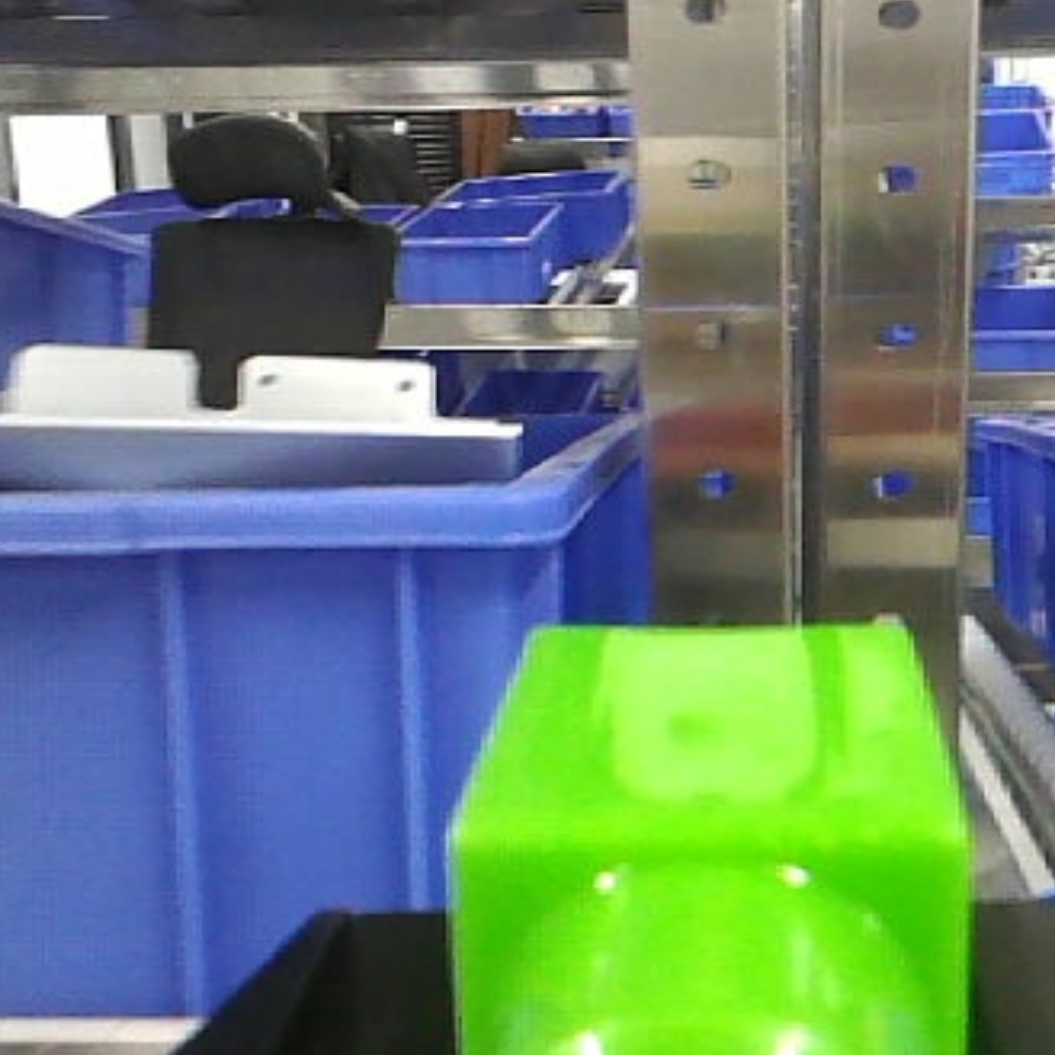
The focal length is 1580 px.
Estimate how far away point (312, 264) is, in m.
2.340
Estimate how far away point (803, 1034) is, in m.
0.079
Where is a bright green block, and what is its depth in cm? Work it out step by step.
Position in the image: (707, 957)
Opposite edges: (456, 1011), (966, 1011)
Size in pixels = 966 - 456 = 510 px
Actual size ≈ 2.9 cm
Depth = focal length × actual size / size in pixels = 1580 × 2.9 / 510 = 9.0 cm
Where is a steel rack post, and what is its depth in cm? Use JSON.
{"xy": [806, 248], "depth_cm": 51.1}
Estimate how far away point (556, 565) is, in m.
0.437
